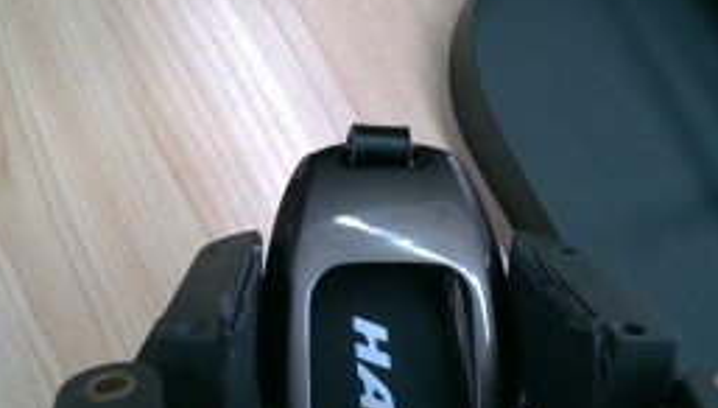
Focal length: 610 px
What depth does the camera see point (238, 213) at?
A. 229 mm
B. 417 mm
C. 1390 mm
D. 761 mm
A. 229 mm
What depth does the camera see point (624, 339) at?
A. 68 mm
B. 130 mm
A. 68 mm
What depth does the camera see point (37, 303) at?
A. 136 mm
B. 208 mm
B. 208 mm
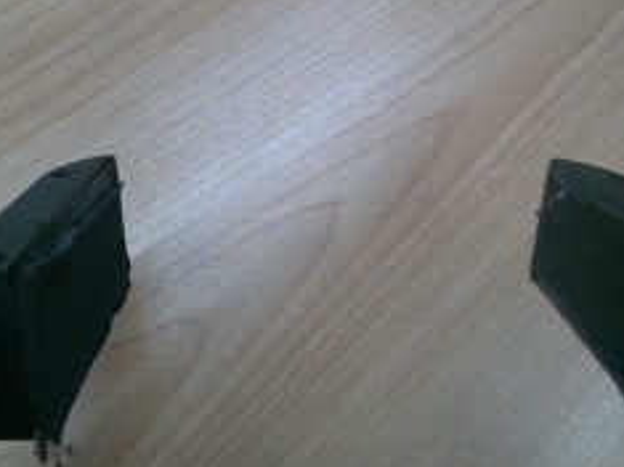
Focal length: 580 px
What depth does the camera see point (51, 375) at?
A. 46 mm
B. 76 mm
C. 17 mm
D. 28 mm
B. 76 mm
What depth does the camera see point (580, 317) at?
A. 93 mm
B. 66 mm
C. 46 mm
A. 93 mm
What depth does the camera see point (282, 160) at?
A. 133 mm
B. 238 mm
A. 133 mm
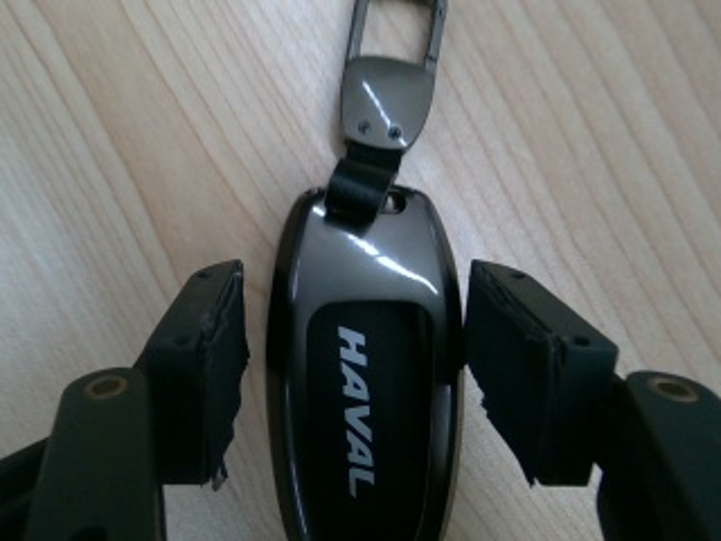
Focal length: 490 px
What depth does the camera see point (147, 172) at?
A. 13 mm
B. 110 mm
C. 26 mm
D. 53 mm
B. 110 mm
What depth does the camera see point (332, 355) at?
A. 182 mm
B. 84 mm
B. 84 mm
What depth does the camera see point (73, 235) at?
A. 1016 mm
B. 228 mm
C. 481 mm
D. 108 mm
D. 108 mm
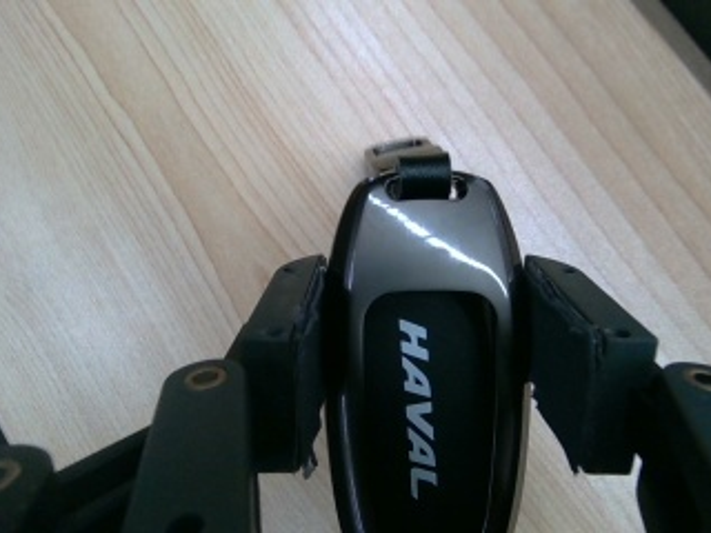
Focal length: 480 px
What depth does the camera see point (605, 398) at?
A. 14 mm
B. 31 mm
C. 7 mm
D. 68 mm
D. 68 mm
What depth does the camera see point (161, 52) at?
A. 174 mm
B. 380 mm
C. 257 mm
A. 174 mm
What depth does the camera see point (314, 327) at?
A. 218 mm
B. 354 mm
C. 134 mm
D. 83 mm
D. 83 mm
